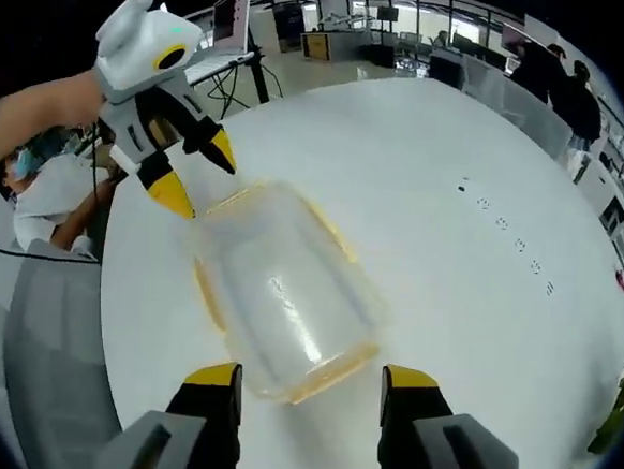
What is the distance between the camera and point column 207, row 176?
355 millimeters

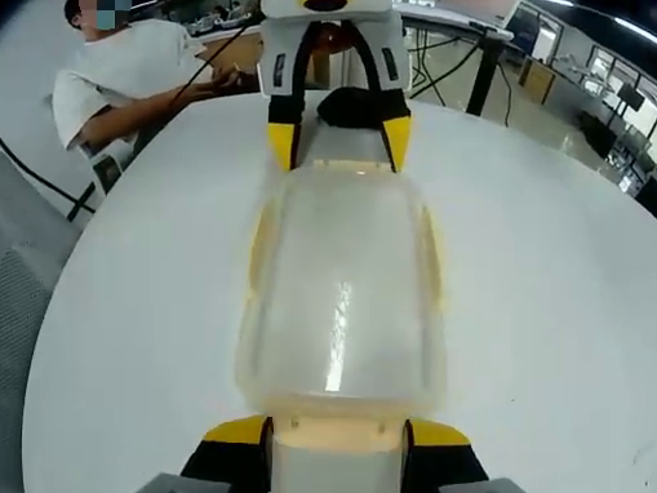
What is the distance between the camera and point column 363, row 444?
104 millimeters

